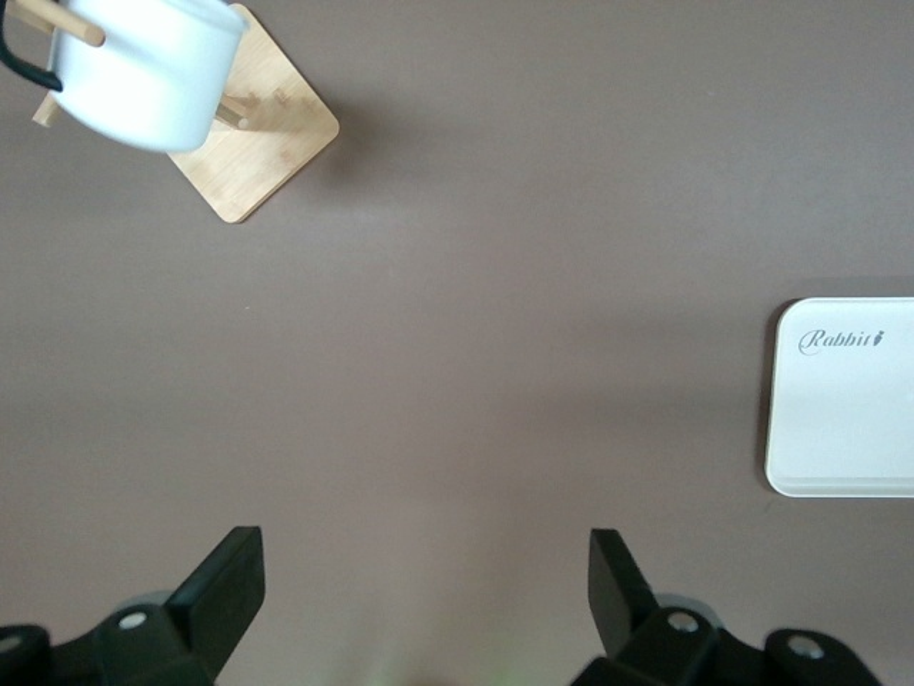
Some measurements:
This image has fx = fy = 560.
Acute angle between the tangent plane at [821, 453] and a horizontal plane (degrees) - 2°
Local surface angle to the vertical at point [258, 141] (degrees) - 89°
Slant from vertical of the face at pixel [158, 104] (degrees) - 40°
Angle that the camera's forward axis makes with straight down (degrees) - 10°
